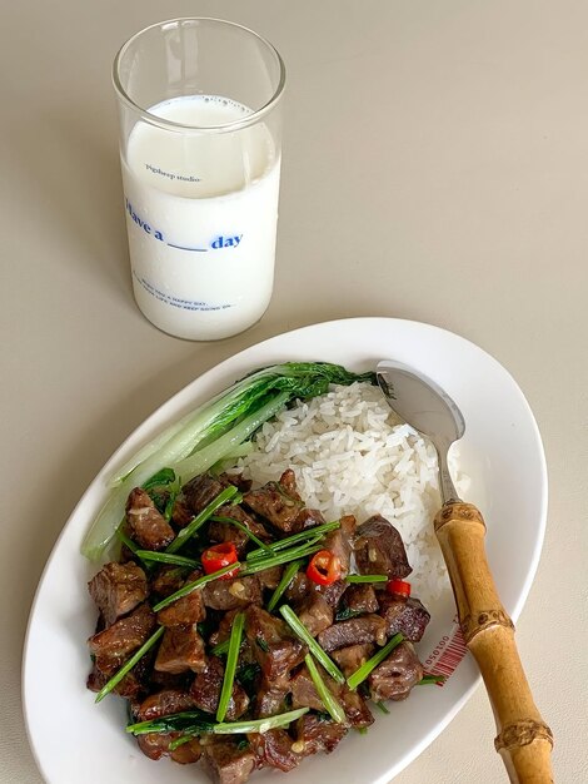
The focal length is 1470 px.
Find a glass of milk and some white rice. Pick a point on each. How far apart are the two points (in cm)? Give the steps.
Glass of milk: at (202, 172), depth: about 64.8 cm
White rice: at (360, 471), depth: about 66.0 cm
Gap across the image: about 15.0 cm
Depth gap = 66.0 - 64.8 = 1.2 cm
Total distance = sqrt(gap across the image^2 + depth gap^2) = sqrt(15.0^2 + 1.2^2) = 15.0 cm
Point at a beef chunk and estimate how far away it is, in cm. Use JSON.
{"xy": [338, 690], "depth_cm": 59.1}
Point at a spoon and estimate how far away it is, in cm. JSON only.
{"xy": [473, 581], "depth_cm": 60.2}
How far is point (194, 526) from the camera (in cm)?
61.8
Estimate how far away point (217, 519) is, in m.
0.62
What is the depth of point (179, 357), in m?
0.73
